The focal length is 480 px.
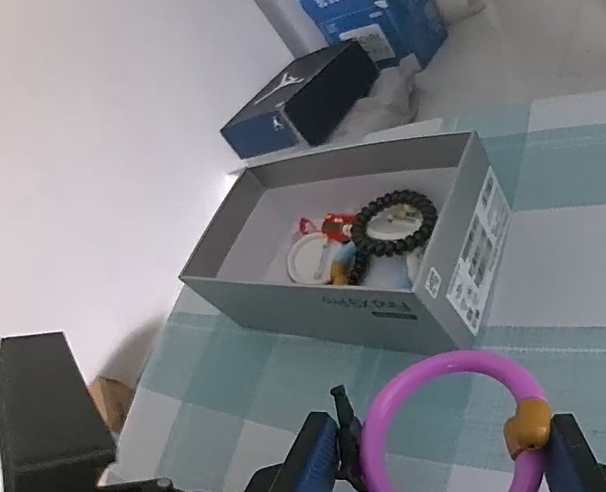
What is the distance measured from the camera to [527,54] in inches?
44.30

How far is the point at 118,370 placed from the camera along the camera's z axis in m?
1.039

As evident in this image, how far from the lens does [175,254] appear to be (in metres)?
1.152

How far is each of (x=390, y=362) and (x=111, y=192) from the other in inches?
37.58

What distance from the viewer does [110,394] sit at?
2.869ft

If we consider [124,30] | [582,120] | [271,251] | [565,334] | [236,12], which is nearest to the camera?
[565,334]

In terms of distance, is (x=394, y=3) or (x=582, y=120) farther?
(x=394, y=3)

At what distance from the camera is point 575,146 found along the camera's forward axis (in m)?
0.256

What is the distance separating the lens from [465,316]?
21.2 cm

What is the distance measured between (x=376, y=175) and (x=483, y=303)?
106mm

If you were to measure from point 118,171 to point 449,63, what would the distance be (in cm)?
94.9

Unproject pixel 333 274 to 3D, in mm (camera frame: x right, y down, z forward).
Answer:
(18, 17, 292)

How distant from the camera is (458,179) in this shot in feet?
0.685

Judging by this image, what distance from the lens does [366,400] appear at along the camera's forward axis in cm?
24.1

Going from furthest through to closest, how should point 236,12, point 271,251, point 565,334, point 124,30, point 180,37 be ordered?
point 236,12, point 180,37, point 124,30, point 271,251, point 565,334

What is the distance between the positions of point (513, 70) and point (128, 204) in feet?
3.281

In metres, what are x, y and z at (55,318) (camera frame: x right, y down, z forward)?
(-0.554, 0.135, 0.949)

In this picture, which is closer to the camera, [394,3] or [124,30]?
[124,30]

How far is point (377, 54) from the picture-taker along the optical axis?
139.2cm

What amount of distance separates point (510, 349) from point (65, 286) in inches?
38.82

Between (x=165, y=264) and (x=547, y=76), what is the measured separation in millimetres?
1026

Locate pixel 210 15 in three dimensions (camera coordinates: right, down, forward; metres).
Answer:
(-0.282, -0.612, 1.180)

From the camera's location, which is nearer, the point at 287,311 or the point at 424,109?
the point at 287,311
